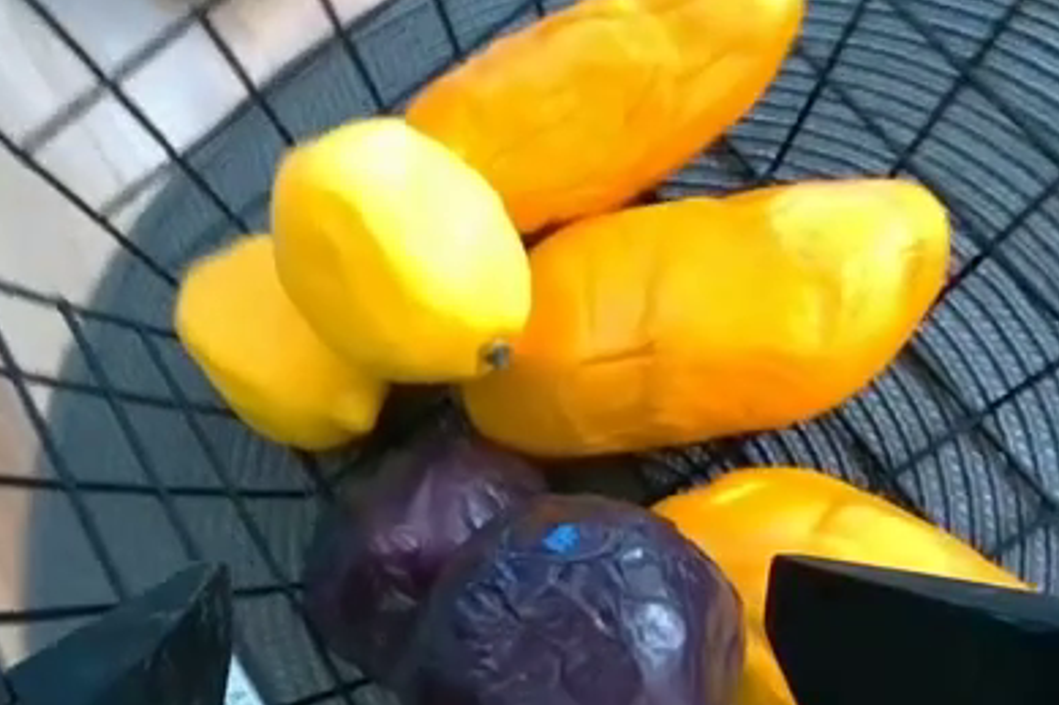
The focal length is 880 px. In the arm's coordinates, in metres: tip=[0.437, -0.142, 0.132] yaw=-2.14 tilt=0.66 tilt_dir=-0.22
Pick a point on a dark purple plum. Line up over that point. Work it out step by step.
Dark purple plum: pixel (564, 687)
Spot straight below the gripper: (547, 615)
Offset right in the image ≈ 0.003 m
Offset up in the image ≈ -0.011 m
Image right, in the arm's axes = (cos(yaw), sin(yaw)) = (cos(-2.14), sin(-2.14)) = (-0.539, -0.842)
Image up, in the arm's axes = (-sin(yaw), cos(yaw)) = (0.842, -0.539)
Move = offset right × image right + offset up × image up = 0.003 × (-0.539, -0.842) + (-0.011) × (0.842, -0.539) = (-0.011, 0.003) m
New position = tip + move = (0.437, -0.142) + (-0.011, 0.003) = (0.426, -0.139) m
Distance to move = √((-0.011)² + 0.003²) = 0.011 m
Lined up before the move (within 0.02 m)? 0.011 < 0.02, so yes
